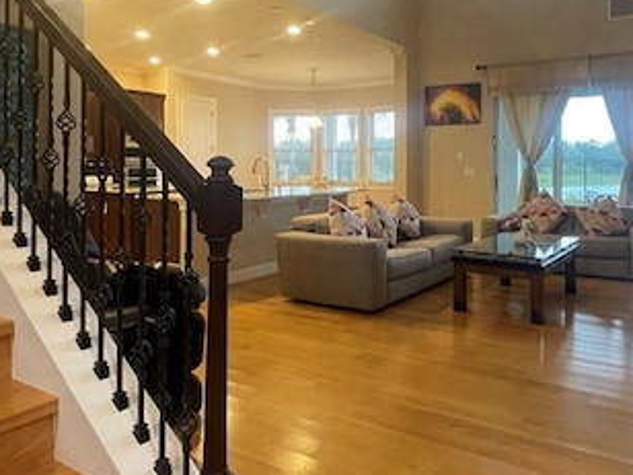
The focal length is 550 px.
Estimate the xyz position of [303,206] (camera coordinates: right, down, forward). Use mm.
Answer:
(-112, -369, 5989)

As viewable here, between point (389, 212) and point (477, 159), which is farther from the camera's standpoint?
point (477, 159)

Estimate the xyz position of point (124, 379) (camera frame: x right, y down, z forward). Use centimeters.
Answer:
(-51, 37, 163)

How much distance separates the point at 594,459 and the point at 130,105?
6.74 ft

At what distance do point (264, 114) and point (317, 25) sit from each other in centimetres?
486

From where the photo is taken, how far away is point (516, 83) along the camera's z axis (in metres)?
6.59

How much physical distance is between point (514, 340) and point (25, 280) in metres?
2.78

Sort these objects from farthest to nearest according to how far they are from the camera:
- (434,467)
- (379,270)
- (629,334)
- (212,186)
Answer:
1. (379,270)
2. (629,334)
3. (434,467)
4. (212,186)

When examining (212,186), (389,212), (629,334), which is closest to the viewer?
(212,186)

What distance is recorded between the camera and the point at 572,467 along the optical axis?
2.08 metres

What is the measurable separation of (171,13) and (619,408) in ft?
17.4

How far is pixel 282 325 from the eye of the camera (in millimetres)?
3991

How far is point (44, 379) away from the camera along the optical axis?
1.59m

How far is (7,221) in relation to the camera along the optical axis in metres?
1.84

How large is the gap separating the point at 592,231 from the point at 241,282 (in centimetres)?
350

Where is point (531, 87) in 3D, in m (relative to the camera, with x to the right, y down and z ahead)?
(2.71, -1.89, 6.49)

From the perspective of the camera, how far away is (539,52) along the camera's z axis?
642 cm

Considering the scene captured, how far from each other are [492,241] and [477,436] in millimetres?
2675

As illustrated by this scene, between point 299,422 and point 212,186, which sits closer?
point 212,186

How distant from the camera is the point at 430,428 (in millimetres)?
2430

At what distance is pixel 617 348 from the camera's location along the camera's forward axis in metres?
3.27

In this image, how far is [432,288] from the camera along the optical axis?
4908mm

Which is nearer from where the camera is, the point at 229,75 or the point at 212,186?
the point at 212,186
